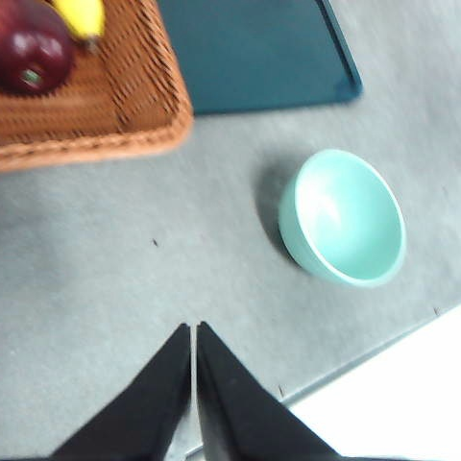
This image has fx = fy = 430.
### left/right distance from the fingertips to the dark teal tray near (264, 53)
7.2cm to the right.

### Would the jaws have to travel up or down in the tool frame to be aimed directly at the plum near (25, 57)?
Up.

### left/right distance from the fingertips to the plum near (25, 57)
10.9cm to the left.

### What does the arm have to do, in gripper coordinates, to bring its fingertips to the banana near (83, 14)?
8.2cm to the left / 10.7cm up / 25.0cm forward.

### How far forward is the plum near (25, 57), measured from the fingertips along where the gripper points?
19.5cm.

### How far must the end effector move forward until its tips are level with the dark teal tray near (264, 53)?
39.1cm.

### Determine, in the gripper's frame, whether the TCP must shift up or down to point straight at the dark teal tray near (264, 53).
Up.

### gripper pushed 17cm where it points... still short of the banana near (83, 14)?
Yes.

